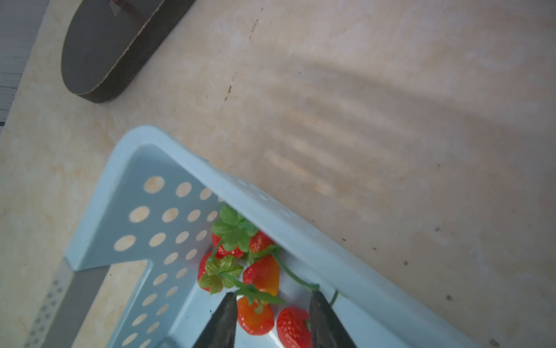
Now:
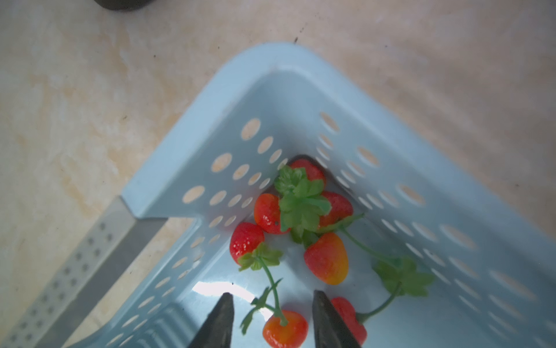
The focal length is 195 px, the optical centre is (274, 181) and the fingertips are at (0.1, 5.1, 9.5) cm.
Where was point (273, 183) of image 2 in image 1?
[220, 214]
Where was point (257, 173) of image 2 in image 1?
[193, 211]
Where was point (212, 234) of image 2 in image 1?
[174, 269]
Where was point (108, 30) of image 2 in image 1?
[99, 118]
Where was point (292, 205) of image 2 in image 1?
[224, 230]
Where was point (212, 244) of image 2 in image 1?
[183, 277]
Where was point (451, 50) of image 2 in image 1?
[353, 60]
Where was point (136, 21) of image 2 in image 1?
[117, 105]
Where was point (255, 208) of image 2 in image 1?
[212, 238]
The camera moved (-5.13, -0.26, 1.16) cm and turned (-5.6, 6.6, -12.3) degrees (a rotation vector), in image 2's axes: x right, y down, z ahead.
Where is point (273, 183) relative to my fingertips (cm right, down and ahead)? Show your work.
Match in image 1: (220, 214)
Lens distortion: small
Without the rotation = (220, 214) rotated by (5.6, -6.6, 12.3) degrees = (192, 181)
Shift in x = 192 − 273 = -81 px
Pixels from centre = 192 − 274 = -82 px
Depth = (focal length × move right − pixels from centre × move ahead) ÷ shift = (195 × (-5.13) − (-82) × 1.16) ÷ (-81) = (-1000.35 − (-95.12)) ÷ (-81) = -905.23 ÷ (-81) = 11.2 cm
Right of the camera = (x − centre x) × depth ÷ focal length = (273 − 274) × 11.2 ÷ 195 = -0.1 cm
Down from the camera = (y − centre y) × depth ÷ focal length = (183 − 181) × 11.2 ÷ 195 = 0.1 cm
From the fingertips = (right, down, depth) − fingertips = (-0.1, 0.1, 11.2) − (0.1, 5.1, 9.5) = (-0.2, -5.0, 1.7) cm
Between the fingers? no
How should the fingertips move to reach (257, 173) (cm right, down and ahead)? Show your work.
Match in image 1: (193, 211)
Lens distortion: small
Without the rotation = (193, 211) rotated by (5.6, -6.6, 12.3) degrees = (163, 172)
Shift in x = 163 − 257 = -94 px
Pixels from centre = 163 − 274 = -111 px
Depth = (focal length × move right − pixels from centre × move ahead) ÷ shift = (195 × (-5.13) − (-111) × 1.16) ÷ (-94) = (-1000.35 − (-128.76)) ÷ (-94) = -871.59 ÷ (-94) = 9.3 cm
Right of the camera = (x − centre x) × depth ÷ focal length = (257 − 274) × 9.3 ÷ 195 = -0.8 cm
Down from the camera = (y − centre y) × depth ÷ focal length = (173 − 181) × 9.3 ÷ 195 = -0.4 cm
From the fingertips = (right, down, depth) − fingertips = (-0.8, -0.4, 9.3) − (0.1, 5.1, 9.5) = (-0.9, -5.5, -0.2) cm
Between the fingers? no
